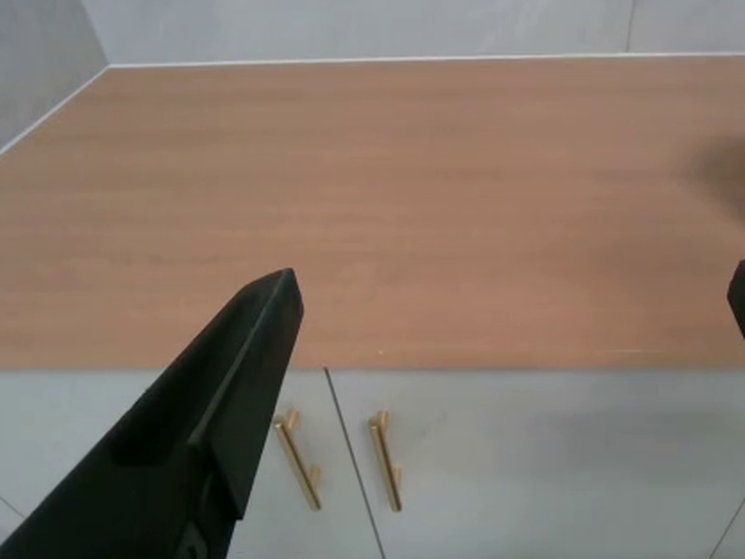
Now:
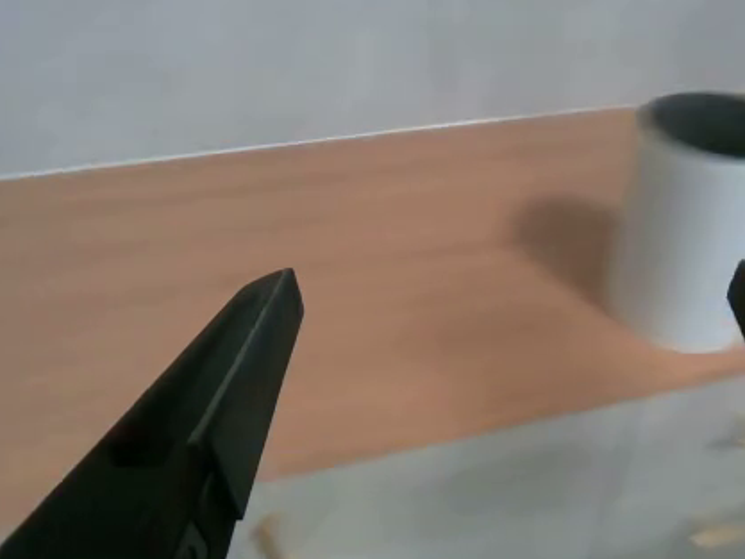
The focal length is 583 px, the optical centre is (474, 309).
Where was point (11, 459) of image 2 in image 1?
[162, 300]
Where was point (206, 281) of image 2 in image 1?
[362, 172]
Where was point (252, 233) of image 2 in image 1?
[414, 134]
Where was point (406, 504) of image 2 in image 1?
[526, 433]
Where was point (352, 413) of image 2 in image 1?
[488, 317]
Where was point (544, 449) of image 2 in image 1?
[692, 405]
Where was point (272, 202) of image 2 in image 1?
[438, 109]
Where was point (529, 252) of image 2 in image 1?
[710, 189]
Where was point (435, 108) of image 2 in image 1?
[622, 34]
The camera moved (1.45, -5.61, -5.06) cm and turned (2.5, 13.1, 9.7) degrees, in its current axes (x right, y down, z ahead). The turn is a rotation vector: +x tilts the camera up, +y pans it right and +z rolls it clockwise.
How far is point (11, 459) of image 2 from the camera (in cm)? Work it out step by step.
Match in image 1: (162, 300)
Lens distortion: too large to triangulate
Estimated depth ≈ 45.7 cm
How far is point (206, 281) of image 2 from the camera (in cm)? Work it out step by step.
Match in image 1: (362, 172)
Lens distortion: small
Corrected for the turn = (362, 172) rotated by (-2.5, -13.1, -9.7) degrees = (195, 223)
Disparity in y = 223 - 281 = -58 px
Pixels from centre = 223 - 309 = -86 px
Depth = (focal length * move down - pixels from centre * move ahead) / disparity = (583 * (-5.61) - (-86) * (-5.06)) / (-58) = (-3270.63 - 435.16) / (-58) = -3705.79 / (-58) = 63.9 cm
